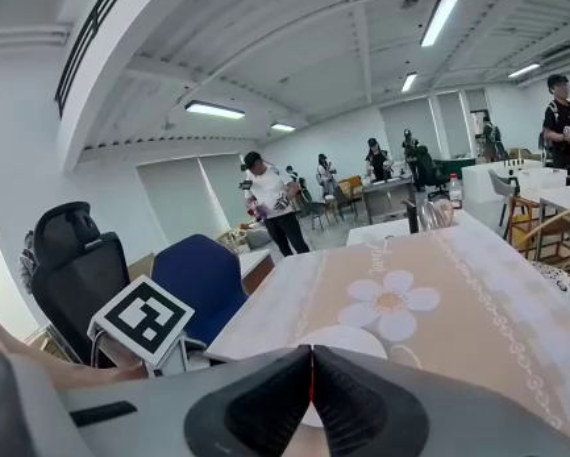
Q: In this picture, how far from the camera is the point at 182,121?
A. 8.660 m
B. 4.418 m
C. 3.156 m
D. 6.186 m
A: C
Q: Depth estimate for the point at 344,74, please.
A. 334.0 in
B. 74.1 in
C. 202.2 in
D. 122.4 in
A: D
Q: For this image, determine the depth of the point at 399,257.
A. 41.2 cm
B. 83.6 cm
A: A
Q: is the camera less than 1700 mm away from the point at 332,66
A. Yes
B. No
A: B
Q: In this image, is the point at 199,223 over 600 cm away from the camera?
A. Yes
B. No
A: B
